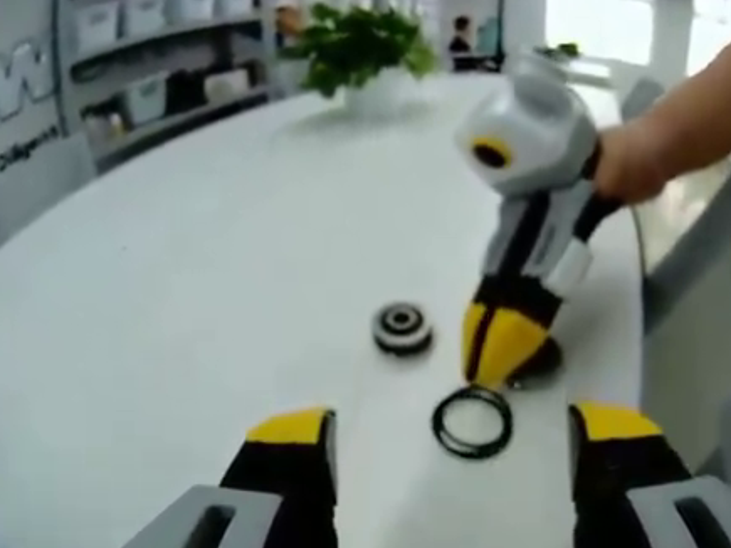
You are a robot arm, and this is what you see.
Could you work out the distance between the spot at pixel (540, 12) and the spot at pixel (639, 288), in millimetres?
5085 millimetres.

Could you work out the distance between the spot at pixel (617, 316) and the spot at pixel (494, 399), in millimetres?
134 millimetres.

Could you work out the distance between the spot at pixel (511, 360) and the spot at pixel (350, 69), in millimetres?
757 millimetres.

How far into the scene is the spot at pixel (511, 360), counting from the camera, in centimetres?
17.8 centimetres.

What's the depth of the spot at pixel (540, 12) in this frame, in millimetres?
3391 millimetres.

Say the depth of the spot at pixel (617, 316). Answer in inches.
9.3 inches.

